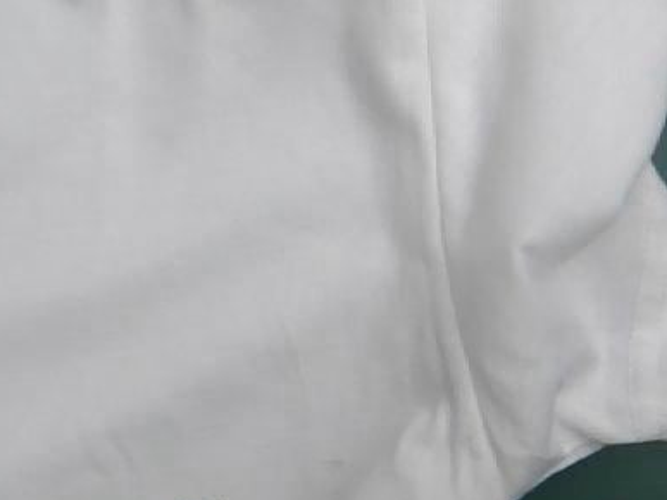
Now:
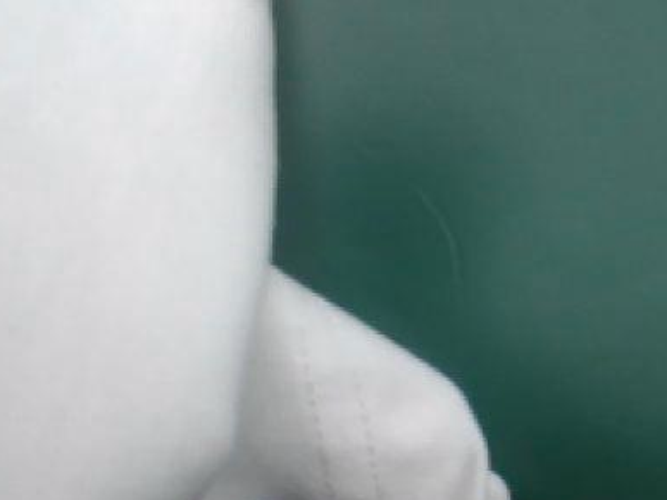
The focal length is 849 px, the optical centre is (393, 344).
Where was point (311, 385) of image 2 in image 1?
[657, 231]
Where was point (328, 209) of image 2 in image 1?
out of view
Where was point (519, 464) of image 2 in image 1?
out of view
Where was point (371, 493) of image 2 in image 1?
out of view
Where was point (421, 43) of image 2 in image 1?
out of view
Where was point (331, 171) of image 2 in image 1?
out of view
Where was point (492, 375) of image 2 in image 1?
out of view
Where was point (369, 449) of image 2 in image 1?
out of view
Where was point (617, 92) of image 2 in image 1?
out of view
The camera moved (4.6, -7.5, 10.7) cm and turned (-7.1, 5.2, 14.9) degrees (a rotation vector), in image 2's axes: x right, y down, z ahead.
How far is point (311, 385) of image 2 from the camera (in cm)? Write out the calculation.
Same point in image 1: (657, 231)
Lens distortion: small
Corrected for the turn = (657, 231) rotated by (7.1, -5.2, -14.9) degrees = (530, 71)
Disparity in y = 71 − 385 = -314 px
Pixels from centre = 71 − 344 = -273 px
Depth = (focal length × move down − pixels from centre × move ahead) ÷ disparity = (849 × (-7.5) − (-273) × 10.7) ÷ (-314) = (-6367.5 − (-2921.1)) ÷ (-314) = -3446.4 ÷ (-314) = 11.0 cm
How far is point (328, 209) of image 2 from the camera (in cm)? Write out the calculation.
Same point in image 1: out of view, so can't triangulate
Depth by eye ≈ 11.1 cm
